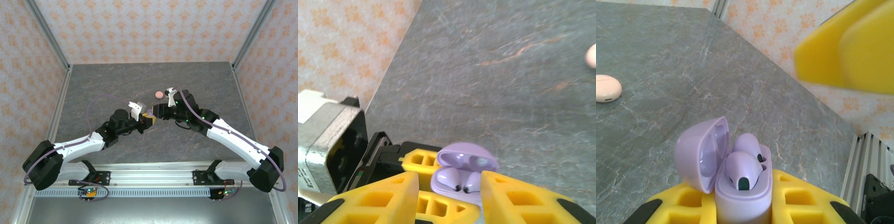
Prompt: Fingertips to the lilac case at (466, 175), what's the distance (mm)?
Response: 46mm

